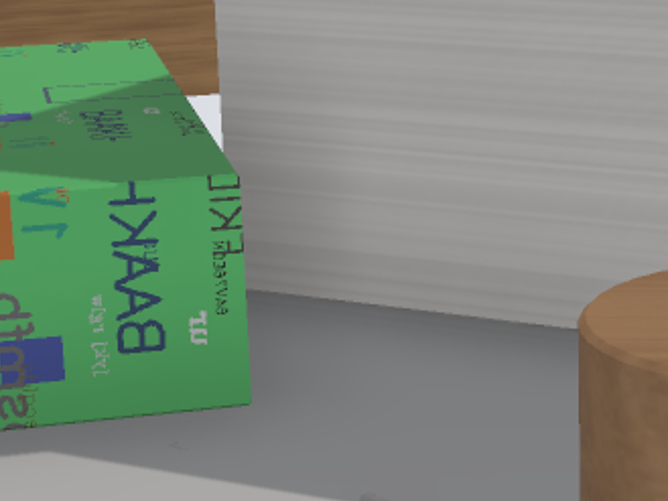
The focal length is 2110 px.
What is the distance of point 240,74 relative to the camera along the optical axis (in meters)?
0.561

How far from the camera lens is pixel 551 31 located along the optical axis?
0.512 meters

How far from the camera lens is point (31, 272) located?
0.473 metres

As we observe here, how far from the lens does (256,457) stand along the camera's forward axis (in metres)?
0.457

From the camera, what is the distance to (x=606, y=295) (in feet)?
0.961

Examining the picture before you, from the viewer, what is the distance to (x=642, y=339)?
0.893 feet
